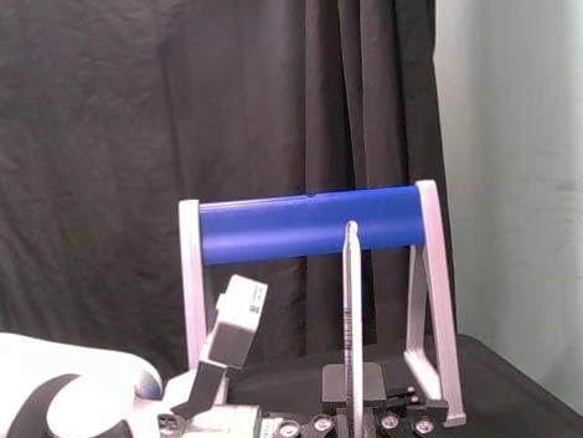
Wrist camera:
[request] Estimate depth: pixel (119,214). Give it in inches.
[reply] approximately 50.8 in
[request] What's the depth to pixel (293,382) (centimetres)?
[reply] approximately 69.8 cm
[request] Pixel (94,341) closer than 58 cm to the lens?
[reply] nope
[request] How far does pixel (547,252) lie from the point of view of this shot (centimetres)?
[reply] approximately 97.7 cm
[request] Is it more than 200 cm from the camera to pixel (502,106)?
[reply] nope
